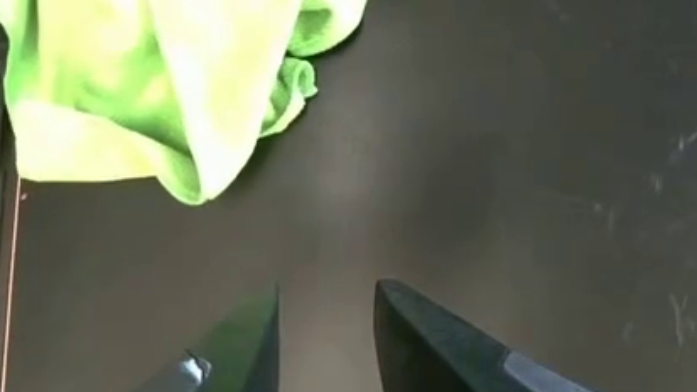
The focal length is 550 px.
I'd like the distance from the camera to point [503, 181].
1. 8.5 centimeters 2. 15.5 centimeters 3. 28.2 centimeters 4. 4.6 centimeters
3.
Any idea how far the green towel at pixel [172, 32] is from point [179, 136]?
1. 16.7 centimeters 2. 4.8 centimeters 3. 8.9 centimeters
2.
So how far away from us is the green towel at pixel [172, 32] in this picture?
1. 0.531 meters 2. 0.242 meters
2.
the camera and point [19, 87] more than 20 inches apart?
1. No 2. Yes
1.
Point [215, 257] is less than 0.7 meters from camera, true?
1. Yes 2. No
1.
